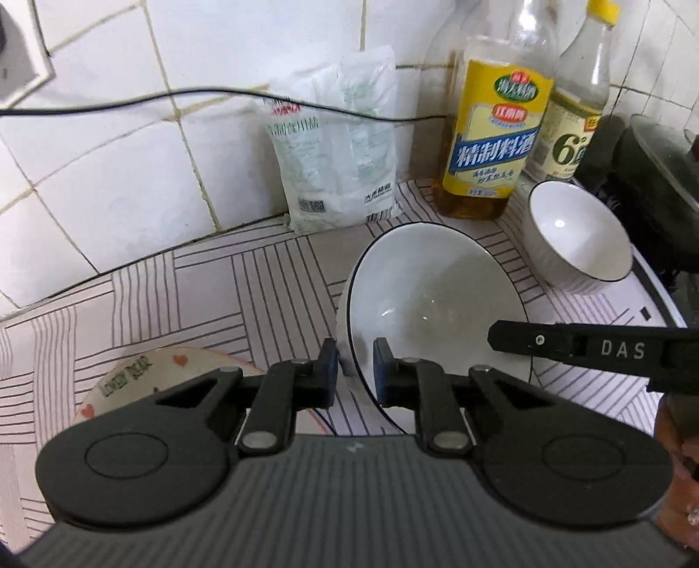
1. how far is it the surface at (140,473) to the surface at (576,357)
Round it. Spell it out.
fifteen centimetres
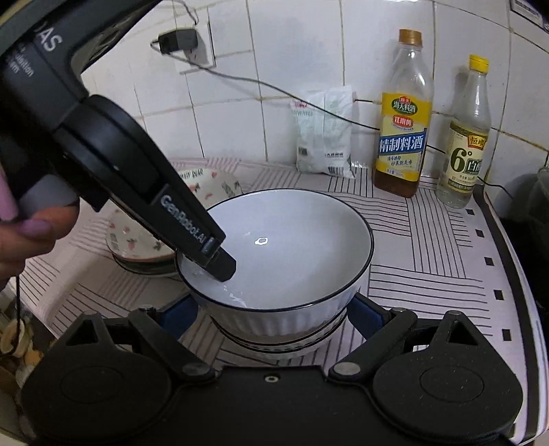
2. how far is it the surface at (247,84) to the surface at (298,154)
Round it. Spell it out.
sixteen centimetres
